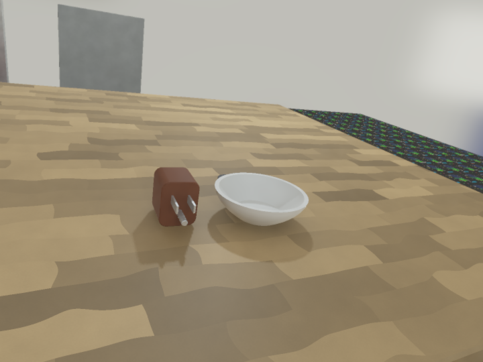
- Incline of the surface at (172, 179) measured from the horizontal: 1 deg
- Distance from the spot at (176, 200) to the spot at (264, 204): 9.5 cm
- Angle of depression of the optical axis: 21 deg
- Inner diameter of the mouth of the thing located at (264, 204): 7.5 cm
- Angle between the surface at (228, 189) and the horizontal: 51 deg
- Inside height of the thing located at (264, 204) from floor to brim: 2.0 cm
